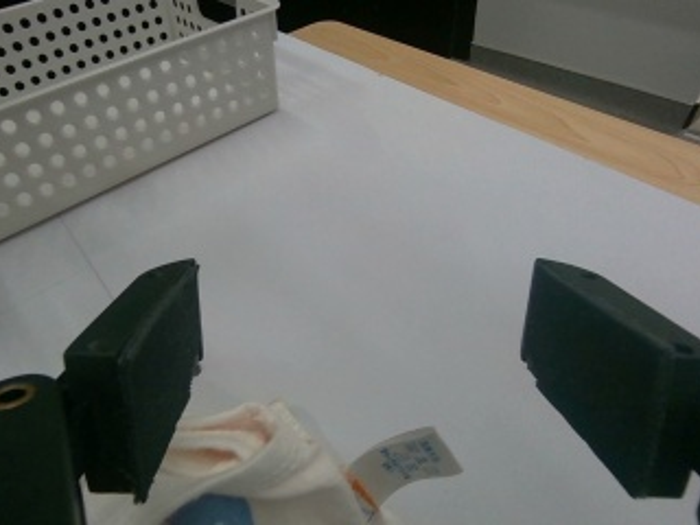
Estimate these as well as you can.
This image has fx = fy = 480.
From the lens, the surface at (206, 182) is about 33.8 centimeters away.
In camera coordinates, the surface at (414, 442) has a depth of 12.8 centimeters.
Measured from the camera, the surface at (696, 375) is 6.8 centimeters away.
